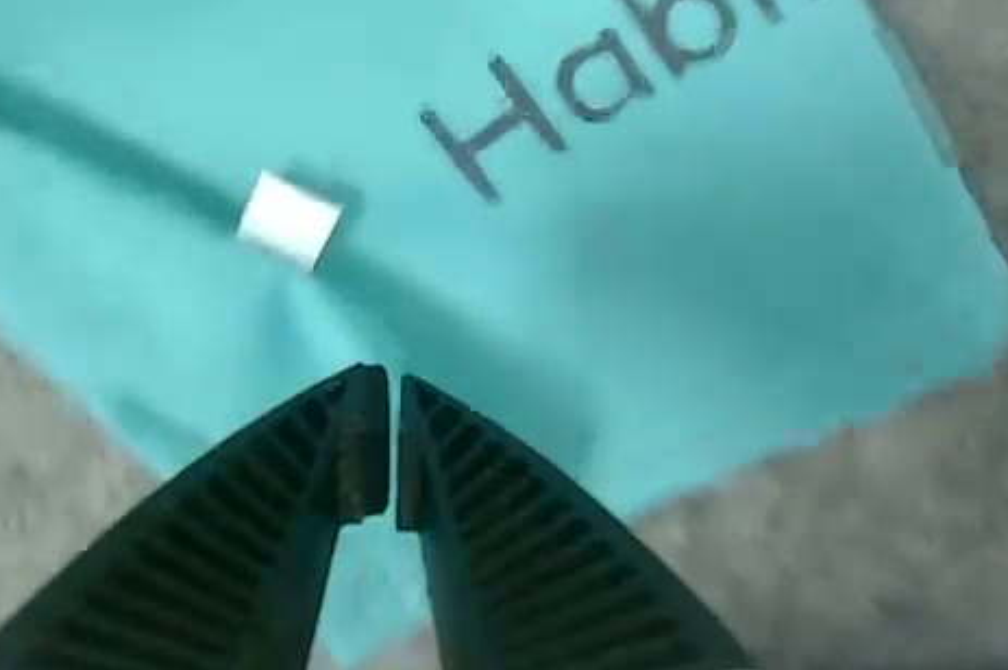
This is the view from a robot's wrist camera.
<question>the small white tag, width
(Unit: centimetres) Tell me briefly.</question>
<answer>Around 1.6 centimetres across.</answer>
